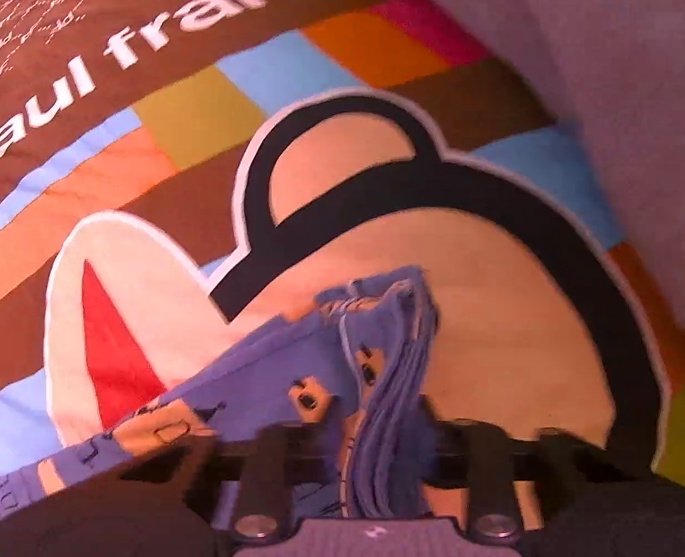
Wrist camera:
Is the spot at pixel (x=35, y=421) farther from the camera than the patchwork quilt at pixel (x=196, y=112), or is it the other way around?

The patchwork quilt at pixel (x=196, y=112)

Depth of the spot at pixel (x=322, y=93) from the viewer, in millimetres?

232 millimetres

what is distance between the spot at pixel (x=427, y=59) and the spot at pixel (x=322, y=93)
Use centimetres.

7.1 centimetres

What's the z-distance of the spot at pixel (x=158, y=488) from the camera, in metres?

0.066 metres

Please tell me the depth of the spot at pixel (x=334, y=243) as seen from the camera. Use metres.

0.202 metres

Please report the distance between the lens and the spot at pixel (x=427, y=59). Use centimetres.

23.4 centimetres

